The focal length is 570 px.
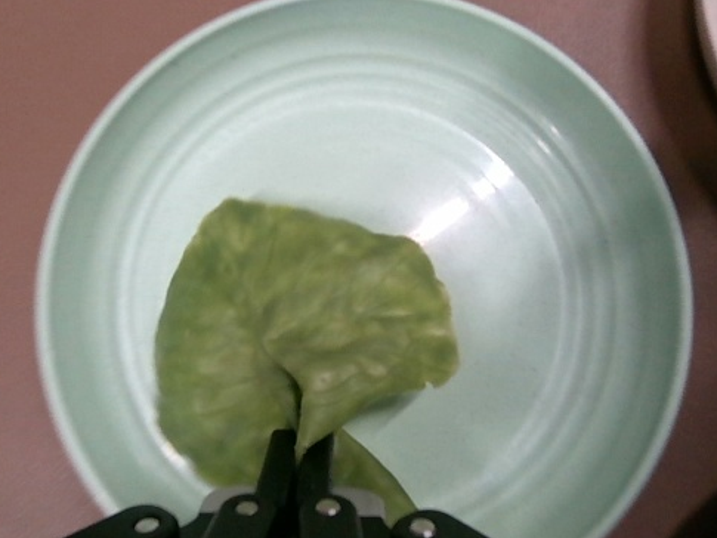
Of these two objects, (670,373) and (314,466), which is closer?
(314,466)

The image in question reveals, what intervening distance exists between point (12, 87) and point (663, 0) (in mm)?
242

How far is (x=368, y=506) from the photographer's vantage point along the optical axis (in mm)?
133

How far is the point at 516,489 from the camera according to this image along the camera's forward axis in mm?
176

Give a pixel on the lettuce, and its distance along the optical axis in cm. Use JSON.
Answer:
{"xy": [296, 342], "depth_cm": 15.8}

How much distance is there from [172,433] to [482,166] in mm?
133

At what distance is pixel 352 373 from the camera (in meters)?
0.156

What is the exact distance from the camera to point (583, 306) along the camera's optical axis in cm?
19.1

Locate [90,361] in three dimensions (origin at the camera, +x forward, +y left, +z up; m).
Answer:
(0.178, 0.085, -0.029)

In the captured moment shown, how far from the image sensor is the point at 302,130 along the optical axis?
198 millimetres

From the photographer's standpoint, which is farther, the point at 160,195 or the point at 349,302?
the point at 160,195

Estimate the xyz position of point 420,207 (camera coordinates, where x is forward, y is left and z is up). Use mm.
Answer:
(196, -21, 21)

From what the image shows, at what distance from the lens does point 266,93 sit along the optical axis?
0.196 m

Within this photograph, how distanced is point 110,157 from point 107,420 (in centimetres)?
8.4

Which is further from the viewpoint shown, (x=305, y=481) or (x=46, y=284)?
(x=46, y=284)

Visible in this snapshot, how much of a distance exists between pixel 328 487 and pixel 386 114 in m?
0.125

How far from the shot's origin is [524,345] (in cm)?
18.9

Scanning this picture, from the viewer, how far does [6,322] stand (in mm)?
193
